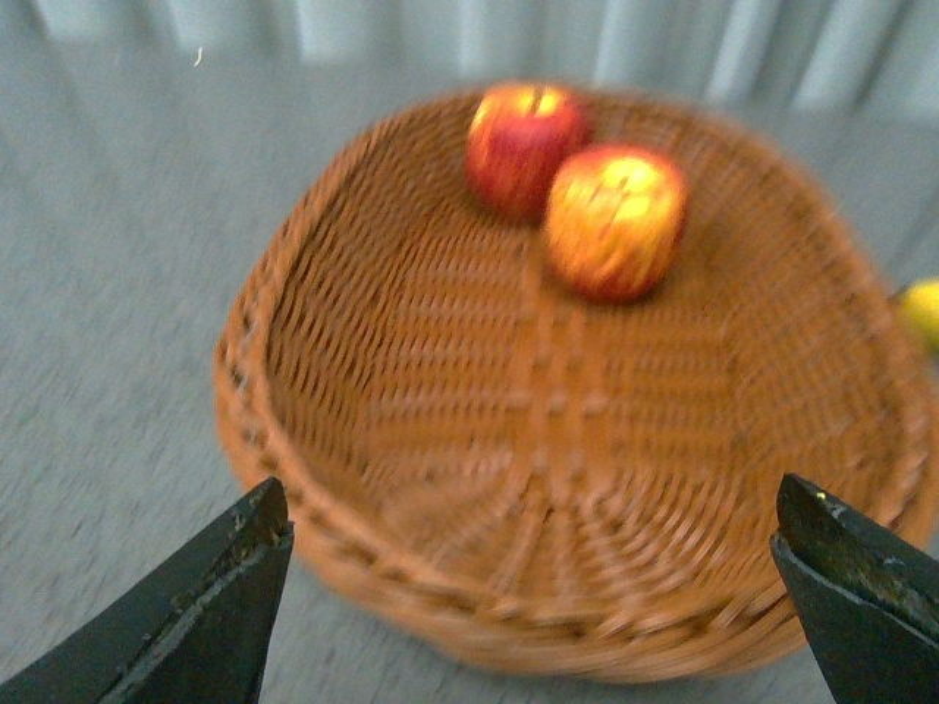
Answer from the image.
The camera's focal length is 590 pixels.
How far must I translate sideways so my jaws align with the banana? Tell me briefly.
21.9 centimeters right, approximately.
Could you work out how far sideways the hand needs to shift to line up with the apple at (525, 128)? Tell me briefly.
Best guess: 2.2 centimeters right.
Fingertips to the brown wicker basket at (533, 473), what's the distance? Tell me briefly.
Something like 13.7 centimeters.
If the end effector travels 10 centimeters straight along where it's pointed, does it stop short of the apple at (525, 128)? Reply YES or NO.
YES
